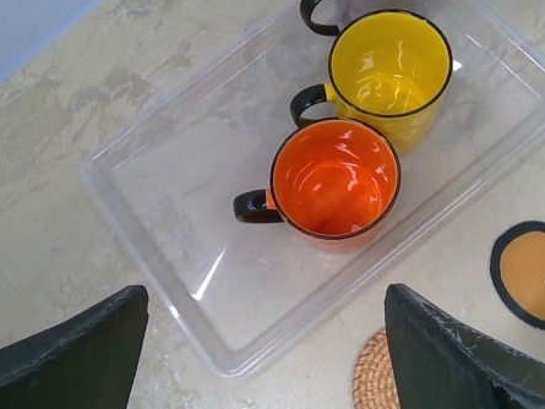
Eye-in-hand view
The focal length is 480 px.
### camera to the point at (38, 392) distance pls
The point at (38, 392) sits about 83 millimeters away.

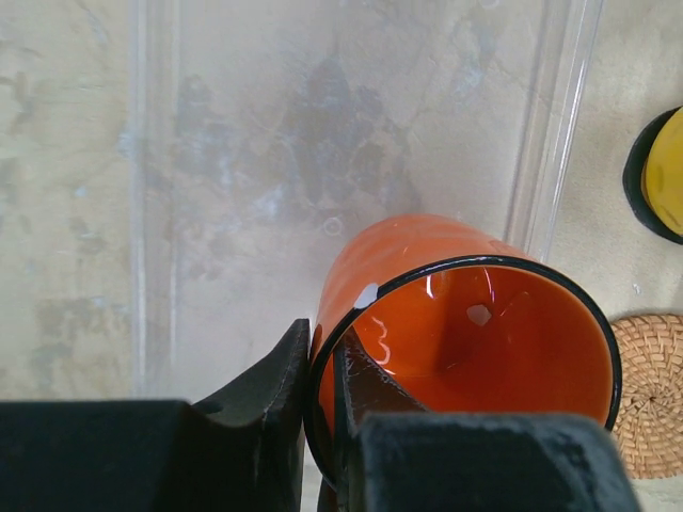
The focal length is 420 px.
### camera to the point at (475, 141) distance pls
The point at (475, 141) sits about 235 millimeters away.

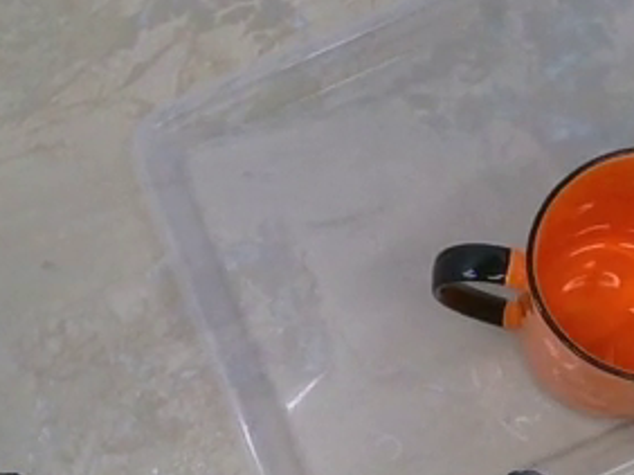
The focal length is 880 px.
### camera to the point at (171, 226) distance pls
The point at (171, 226) sits about 428 millimeters away.

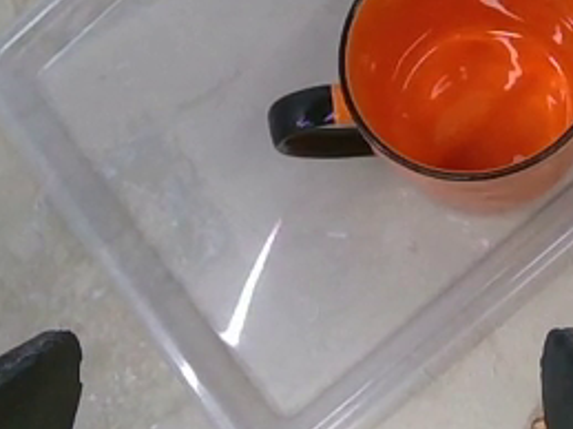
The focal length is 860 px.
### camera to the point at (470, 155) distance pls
The point at (470, 155) sits about 353 millimeters away.

